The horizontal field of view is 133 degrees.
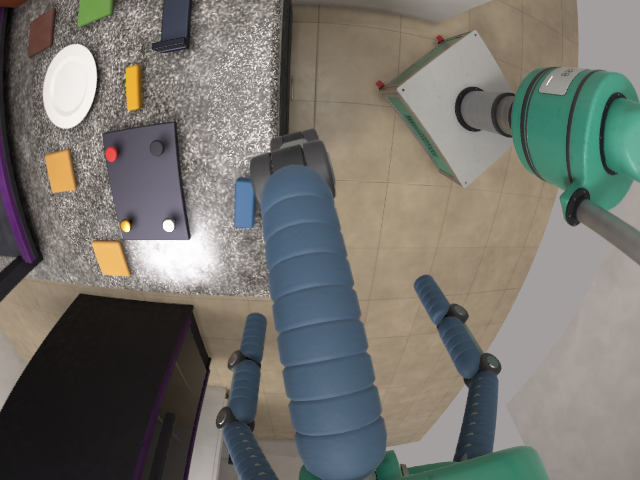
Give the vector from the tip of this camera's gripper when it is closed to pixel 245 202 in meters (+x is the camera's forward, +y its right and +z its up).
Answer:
(0.268, -0.129, 0.076)

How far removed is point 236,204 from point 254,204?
0.030 m

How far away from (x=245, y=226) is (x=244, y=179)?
0.268 ft

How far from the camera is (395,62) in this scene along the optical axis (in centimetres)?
112.0

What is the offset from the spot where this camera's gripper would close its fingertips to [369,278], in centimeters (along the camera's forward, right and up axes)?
(153.9, 30.6, -22.9)

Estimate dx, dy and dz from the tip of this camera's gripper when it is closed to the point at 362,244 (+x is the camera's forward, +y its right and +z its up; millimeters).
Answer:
(1417, 241, -12)

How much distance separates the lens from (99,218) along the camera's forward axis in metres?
0.455

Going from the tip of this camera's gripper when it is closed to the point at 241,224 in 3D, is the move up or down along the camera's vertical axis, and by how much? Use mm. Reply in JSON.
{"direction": "up", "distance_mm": 40}

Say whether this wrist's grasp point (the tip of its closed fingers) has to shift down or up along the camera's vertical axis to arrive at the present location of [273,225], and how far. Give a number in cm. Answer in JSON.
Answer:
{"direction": "up", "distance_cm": 1.7}

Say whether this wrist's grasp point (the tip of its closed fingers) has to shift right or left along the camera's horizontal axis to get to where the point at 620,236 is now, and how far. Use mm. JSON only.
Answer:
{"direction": "right", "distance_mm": 533}

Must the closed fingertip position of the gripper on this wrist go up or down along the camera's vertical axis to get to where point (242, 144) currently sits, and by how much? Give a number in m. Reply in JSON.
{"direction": "up", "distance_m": 0.169}

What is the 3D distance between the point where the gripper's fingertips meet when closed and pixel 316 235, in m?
0.128

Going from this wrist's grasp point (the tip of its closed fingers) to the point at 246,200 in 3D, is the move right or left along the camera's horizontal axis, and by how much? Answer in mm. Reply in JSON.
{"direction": "left", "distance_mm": 127}

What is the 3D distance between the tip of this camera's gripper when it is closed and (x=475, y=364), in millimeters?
107

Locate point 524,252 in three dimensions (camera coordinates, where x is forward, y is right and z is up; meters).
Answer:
(1.726, 1.575, -0.096)

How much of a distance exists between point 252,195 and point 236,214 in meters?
0.045

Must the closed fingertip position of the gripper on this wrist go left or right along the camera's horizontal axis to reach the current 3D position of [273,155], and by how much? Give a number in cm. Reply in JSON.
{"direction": "left", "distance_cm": 1.7}

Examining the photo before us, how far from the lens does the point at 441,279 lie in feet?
5.801

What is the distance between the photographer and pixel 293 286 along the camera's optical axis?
0.045 metres

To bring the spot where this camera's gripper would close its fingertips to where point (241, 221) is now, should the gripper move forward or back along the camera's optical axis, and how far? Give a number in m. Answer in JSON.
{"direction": "forward", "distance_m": 0.283}
